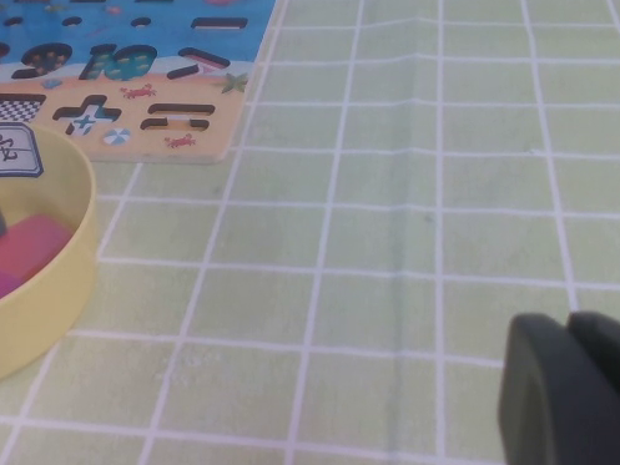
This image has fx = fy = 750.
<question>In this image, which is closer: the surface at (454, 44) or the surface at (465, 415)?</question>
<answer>the surface at (465, 415)</answer>
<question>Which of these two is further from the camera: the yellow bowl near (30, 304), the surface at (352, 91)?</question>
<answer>the surface at (352, 91)</answer>
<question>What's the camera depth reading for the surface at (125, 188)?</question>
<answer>37.4 cm</answer>
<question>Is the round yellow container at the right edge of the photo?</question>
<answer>No, it is at the left edge.</answer>
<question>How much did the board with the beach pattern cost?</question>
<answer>The photo cannot show its price.</answer>
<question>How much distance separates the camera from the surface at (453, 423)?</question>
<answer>26.0 cm</answer>
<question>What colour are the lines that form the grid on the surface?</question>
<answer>The grid lines are a pale whitish colour.</answer>
